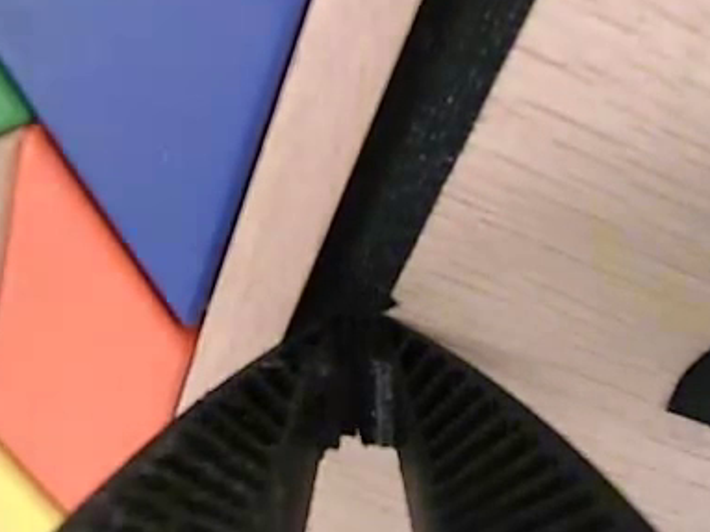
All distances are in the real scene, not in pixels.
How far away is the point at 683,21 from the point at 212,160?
5.6 centimetres

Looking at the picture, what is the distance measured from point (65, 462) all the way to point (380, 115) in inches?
2.83

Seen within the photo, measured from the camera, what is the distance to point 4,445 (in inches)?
5.10

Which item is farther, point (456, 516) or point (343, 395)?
point (343, 395)

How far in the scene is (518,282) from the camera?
0.372 feet

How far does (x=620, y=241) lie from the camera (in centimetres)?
10.8

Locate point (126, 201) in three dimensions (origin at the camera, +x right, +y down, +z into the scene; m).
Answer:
(-0.027, -0.008, 0.103)

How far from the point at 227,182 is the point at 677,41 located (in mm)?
55

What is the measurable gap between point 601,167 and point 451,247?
22mm

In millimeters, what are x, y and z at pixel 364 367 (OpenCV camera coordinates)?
(1, 14, 114)

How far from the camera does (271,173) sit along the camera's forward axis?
3.94 inches

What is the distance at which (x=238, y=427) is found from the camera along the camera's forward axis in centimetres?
9.9

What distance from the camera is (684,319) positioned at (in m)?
0.11

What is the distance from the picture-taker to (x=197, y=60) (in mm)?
93

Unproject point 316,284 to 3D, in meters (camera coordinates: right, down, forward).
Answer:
(-0.005, 0.003, 0.117)

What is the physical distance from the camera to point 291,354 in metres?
0.11

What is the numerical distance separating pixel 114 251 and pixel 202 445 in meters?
0.03

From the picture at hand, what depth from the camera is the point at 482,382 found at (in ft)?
0.35

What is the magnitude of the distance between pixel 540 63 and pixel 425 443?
0.154 ft

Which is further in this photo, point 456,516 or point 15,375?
point 15,375
